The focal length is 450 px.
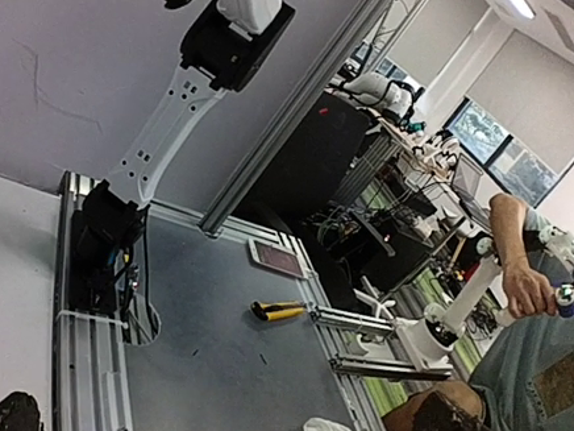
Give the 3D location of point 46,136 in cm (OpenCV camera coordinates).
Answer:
(-40.2, -13.2, 67.0)

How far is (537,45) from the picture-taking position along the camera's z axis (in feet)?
15.690

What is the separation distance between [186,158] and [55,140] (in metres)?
0.243

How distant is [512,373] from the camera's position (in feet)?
3.035

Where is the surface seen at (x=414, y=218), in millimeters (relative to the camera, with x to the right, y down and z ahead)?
(950, 25, 3270)

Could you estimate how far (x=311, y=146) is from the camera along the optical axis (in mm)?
1628

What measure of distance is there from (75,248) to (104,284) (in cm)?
7.1

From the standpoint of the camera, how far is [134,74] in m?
0.662

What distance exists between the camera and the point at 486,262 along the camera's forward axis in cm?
100.6

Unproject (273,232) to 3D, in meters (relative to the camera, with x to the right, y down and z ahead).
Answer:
(-0.033, 0.041, 1.080)

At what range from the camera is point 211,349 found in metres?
0.675

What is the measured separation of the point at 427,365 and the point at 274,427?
0.487m

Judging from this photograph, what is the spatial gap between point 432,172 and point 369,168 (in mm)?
486

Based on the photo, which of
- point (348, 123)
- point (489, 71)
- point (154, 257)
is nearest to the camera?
point (154, 257)

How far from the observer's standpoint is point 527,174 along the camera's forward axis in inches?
192.45

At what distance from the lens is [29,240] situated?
60.1 centimetres

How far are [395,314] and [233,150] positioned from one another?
8.268 ft

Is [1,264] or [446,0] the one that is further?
[446,0]

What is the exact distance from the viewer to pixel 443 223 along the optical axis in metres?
3.569

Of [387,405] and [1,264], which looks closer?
[1,264]

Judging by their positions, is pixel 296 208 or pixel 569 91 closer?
pixel 296 208

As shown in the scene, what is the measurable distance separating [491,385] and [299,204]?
1038mm

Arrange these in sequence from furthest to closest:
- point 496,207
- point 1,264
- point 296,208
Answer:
1. point 296,208
2. point 496,207
3. point 1,264
